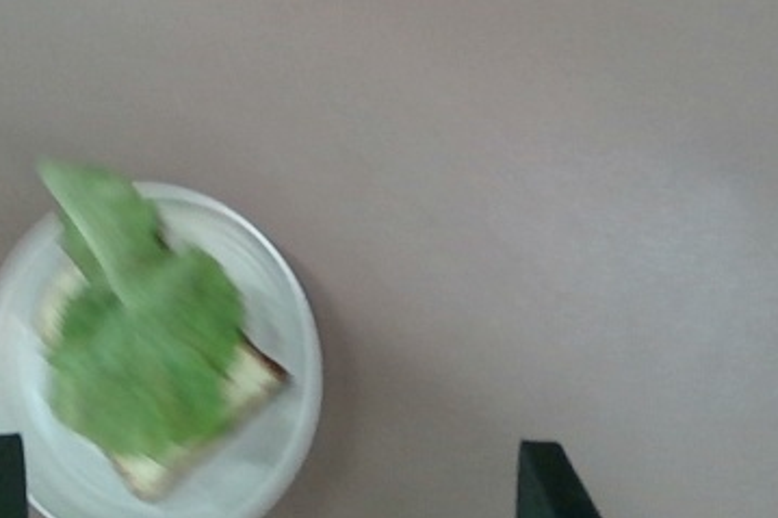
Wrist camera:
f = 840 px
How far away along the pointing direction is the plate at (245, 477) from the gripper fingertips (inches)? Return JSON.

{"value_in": 11.0}

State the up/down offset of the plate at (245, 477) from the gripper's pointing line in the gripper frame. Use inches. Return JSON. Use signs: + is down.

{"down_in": 5.8}

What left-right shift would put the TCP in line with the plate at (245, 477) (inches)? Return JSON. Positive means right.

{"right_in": -1.4}

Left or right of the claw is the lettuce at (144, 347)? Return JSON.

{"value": "left"}

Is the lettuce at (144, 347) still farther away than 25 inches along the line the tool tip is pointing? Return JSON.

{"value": false}

